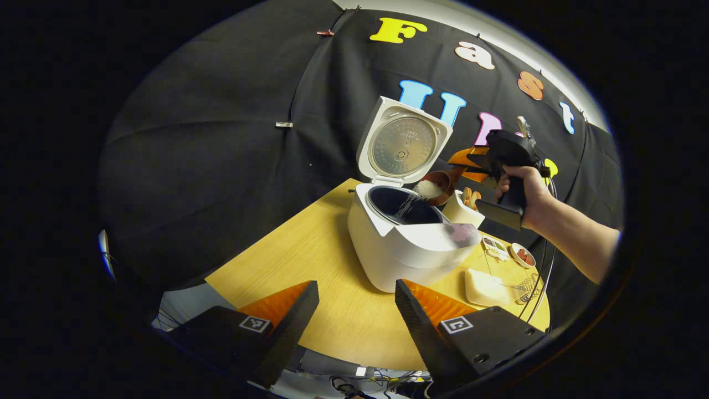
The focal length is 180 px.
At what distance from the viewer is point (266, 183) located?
2.718ft

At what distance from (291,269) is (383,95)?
87.3 cm

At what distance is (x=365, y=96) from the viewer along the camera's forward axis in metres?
0.701

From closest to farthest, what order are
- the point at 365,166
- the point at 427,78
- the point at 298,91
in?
the point at 365,166, the point at 427,78, the point at 298,91

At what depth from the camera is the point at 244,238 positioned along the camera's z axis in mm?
821

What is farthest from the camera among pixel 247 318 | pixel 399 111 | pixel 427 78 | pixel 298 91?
pixel 298 91

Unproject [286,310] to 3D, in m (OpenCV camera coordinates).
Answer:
(-0.046, 0.080, 0.090)

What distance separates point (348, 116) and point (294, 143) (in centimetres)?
31.5

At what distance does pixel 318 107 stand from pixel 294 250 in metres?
0.764

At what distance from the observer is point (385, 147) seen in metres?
0.429

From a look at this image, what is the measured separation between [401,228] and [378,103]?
0.312 meters

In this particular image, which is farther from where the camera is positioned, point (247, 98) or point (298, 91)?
point (298, 91)

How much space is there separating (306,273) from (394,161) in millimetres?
391

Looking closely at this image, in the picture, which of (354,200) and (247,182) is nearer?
(354,200)

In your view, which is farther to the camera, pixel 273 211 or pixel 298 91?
pixel 273 211

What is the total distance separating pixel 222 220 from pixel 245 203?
6.05 inches

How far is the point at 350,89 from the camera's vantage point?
68.6 centimetres

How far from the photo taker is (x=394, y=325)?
0.269m

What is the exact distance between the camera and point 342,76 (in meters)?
0.653

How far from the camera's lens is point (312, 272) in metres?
0.348

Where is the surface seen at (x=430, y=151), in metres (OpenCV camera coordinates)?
(0.220, -0.174, 0.468)

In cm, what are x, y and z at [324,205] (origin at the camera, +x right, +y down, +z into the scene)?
(-10.9, 0.9, 60.4)

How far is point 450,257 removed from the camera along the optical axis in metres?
0.268
